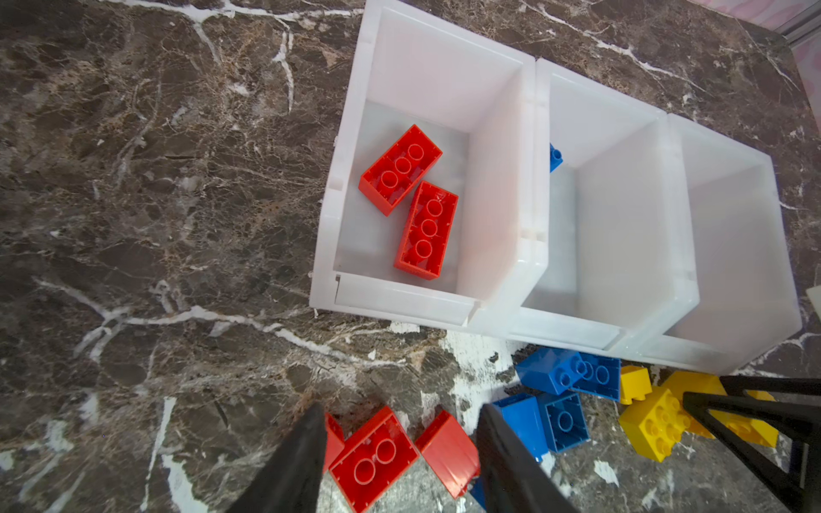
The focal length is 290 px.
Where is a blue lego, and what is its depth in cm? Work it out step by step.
Position in the image: (551, 369)
Endpoints: (529, 386), (578, 352)
Size in pixels = √((578 − 529)² + (386 − 352)²) = 60 px
Real size ≈ 4.3 cm
Distance from the camera = focal length × real size ÷ size in pixels = 290 × 4.3 ÷ 60 = 20.8 cm
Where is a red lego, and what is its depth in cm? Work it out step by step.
Position in the image: (400, 168)
Endpoints: (370, 200), (430, 140)
Size in pixels = √((430 − 370)² + (200 − 140)²) = 85 px
Real size ≈ 6.8 cm
Distance from the camera = focal length × real size ÷ size in pixels = 290 × 6.8 ÷ 85 = 23.2 cm
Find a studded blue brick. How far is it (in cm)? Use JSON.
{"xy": [520, 407], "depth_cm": 21.6}
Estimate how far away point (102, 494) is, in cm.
16.0
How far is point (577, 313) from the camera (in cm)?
26.0
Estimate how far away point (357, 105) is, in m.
0.160
